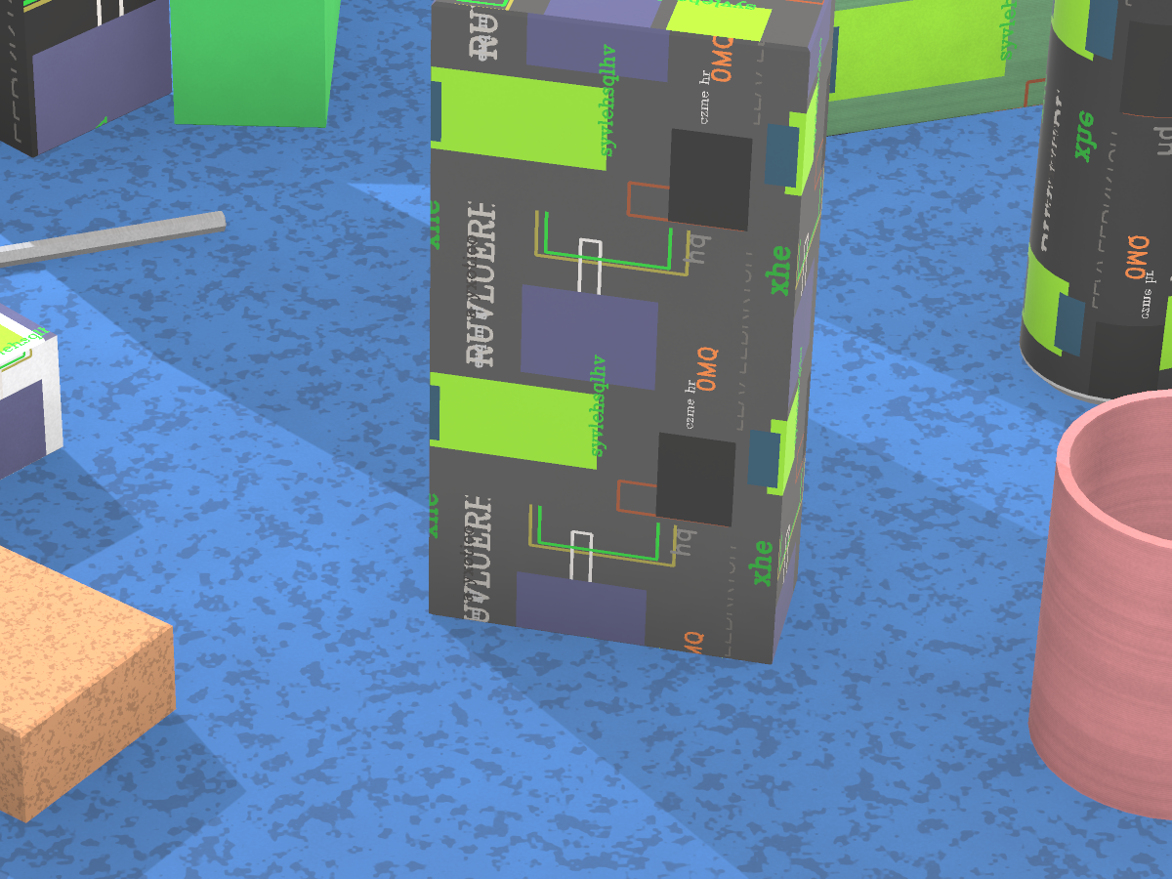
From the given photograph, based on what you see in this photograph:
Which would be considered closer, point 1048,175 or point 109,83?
point 1048,175

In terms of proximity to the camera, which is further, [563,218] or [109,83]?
[109,83]

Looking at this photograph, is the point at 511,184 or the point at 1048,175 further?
the point at 1048,175

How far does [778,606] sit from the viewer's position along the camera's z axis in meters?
0.998

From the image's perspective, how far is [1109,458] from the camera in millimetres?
969

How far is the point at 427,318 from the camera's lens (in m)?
1.129

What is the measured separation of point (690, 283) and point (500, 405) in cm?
6.1

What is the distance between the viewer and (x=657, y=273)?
3.103 feet

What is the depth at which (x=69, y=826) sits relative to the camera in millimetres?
943

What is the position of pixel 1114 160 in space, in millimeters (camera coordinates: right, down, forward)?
(137, -72, 1056)

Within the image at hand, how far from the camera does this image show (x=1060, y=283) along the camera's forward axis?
1.085 meters

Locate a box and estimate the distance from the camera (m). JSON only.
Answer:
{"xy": [624, 313], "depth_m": 0.954}

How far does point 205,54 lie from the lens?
120.2cm

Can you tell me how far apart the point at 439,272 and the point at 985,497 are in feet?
0.598

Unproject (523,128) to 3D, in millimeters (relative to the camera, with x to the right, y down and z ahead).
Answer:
(-14, -71, 932)

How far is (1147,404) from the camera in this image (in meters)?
0.966

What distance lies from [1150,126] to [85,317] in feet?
0.972

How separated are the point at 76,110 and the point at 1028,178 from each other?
0.920ft
